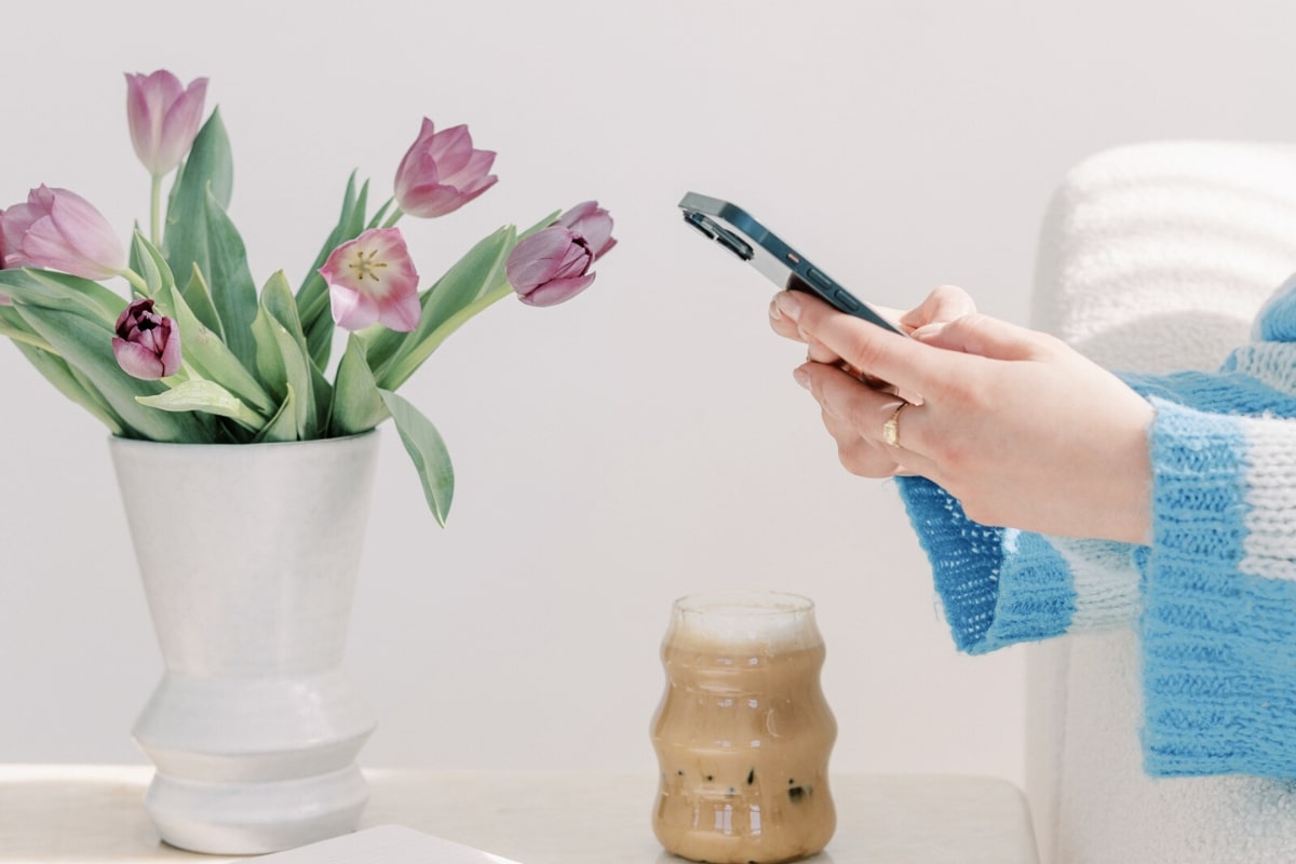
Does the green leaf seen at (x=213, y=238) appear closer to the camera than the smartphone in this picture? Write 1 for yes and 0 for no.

0

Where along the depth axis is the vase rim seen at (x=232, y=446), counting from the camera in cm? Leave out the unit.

113.3

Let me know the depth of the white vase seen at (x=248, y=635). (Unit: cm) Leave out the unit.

115.1

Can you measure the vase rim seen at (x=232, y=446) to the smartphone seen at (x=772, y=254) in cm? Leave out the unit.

30.7

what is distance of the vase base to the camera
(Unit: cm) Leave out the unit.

115.0

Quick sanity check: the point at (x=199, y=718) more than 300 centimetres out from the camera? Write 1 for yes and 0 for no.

0

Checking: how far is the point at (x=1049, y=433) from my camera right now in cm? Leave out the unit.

97.6

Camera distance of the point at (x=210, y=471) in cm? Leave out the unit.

113.7

